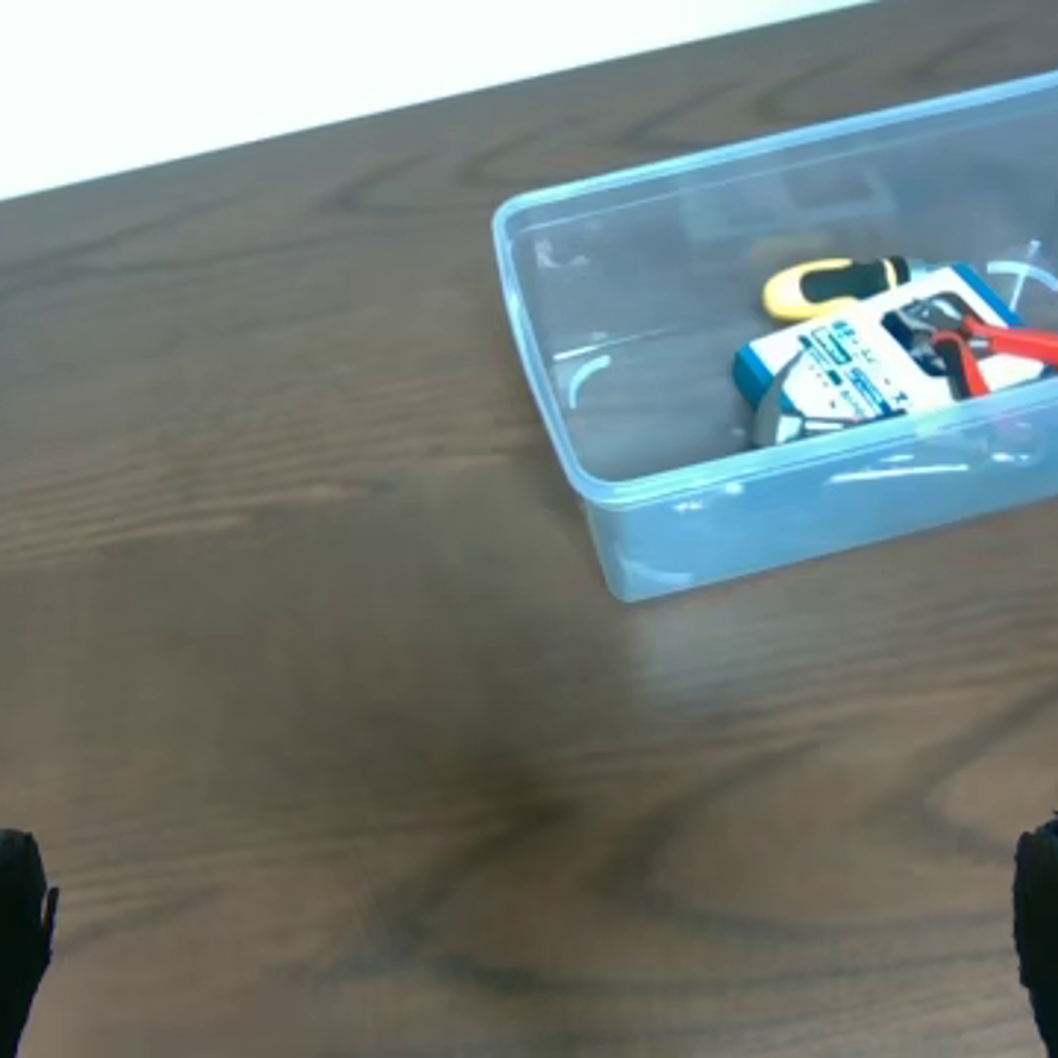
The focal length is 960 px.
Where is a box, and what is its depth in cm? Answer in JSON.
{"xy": [1050, 177], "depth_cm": 49.3}
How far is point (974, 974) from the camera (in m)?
0.332
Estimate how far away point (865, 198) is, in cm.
48.6
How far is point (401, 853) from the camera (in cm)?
37.9
